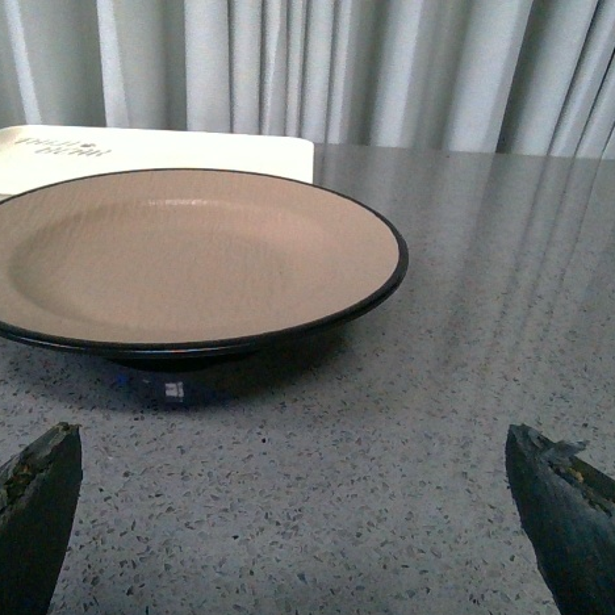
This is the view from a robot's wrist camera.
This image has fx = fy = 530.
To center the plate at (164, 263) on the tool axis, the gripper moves 51 mm to the left and 51 mm down.
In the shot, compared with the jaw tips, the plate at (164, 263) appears higher.
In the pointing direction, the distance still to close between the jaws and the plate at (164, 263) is 199 mm.
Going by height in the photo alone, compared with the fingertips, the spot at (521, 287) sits higher.
